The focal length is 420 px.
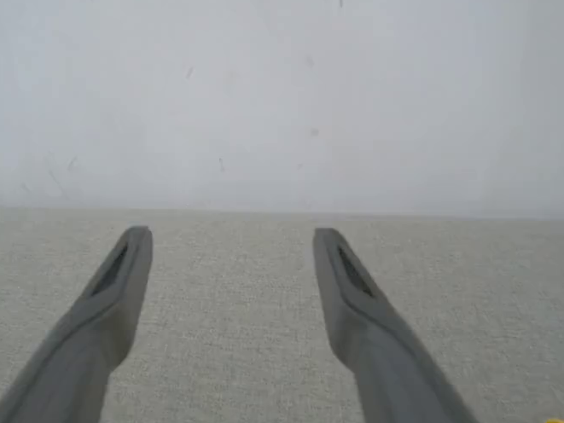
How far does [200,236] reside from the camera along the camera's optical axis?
395 millimetres

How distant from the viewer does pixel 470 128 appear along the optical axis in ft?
1.72

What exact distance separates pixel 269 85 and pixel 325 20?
0.10m

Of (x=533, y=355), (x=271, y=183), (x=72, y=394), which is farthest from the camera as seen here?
(x=271, y=183)

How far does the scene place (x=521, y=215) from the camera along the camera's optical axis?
0.58 m

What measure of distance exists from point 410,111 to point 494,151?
0.12 metres

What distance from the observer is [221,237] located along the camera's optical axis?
392 mm

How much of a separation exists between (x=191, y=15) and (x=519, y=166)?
436 millimetres

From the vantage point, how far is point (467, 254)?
1.225ft

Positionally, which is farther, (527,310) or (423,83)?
(423,83)

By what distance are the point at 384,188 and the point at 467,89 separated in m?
0.15

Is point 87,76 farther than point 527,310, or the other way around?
point 87,76

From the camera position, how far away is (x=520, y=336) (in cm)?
28.9

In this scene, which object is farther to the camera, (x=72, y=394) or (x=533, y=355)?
(x=533, y=355)

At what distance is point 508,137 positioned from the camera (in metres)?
0.53

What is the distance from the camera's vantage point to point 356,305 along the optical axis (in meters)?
0.08

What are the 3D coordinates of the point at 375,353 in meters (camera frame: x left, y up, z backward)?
(-0.015, -0.024, -0.074)

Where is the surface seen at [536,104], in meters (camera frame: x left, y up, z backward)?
(-0.288, 0.123, -0.501)

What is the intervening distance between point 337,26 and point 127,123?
0.30m

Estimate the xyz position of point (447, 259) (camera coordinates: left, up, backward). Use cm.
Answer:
(-13.5, -3.9, -36.8)

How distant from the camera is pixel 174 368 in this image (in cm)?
25.9

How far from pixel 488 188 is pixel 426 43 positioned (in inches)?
8.27

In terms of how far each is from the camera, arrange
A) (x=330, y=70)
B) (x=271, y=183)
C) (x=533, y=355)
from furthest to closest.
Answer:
(x=271, y=183) > (x=330, y=70) > (x=533, y=355)
